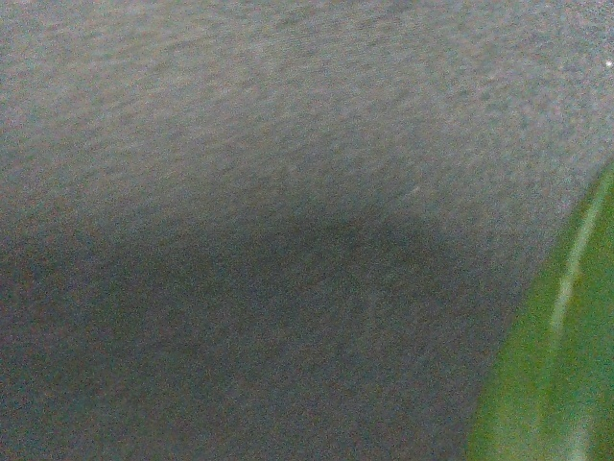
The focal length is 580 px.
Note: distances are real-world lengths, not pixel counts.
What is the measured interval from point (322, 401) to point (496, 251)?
41mm

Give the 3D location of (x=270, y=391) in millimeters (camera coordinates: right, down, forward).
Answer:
(-7, 29, 105)

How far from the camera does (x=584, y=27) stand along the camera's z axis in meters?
0.101

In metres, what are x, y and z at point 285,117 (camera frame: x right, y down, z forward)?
(-0.004, -0.020, 0.103)

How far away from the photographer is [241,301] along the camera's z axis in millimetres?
105

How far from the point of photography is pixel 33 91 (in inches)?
4.12

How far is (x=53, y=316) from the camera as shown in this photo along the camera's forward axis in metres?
0.105

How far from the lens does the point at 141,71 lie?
0.342ft

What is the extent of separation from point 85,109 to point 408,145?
0.058 metres

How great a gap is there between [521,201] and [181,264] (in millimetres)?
61

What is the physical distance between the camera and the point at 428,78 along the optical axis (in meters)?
0.102

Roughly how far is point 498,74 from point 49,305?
0.089 meters

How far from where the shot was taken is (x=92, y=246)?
10.5cm

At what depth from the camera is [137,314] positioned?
10.5cm

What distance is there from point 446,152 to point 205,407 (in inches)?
2.46

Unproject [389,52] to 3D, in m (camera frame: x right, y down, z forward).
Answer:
(0.014, -0.031, 0.102)

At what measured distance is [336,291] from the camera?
10.4 centimetres
